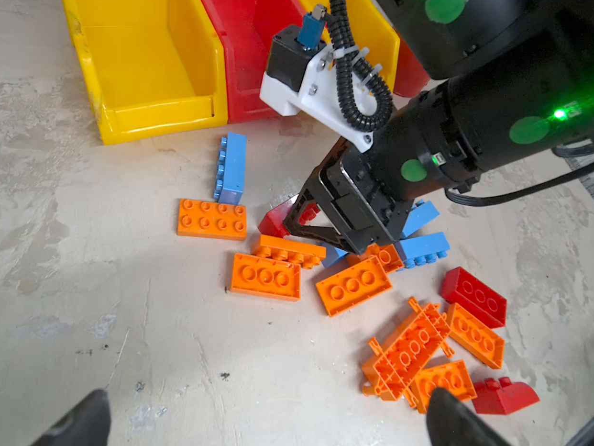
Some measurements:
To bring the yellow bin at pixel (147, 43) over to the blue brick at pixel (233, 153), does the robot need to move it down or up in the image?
Down.

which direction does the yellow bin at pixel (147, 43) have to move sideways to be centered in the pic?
Right.

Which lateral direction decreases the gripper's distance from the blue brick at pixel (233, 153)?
Left.

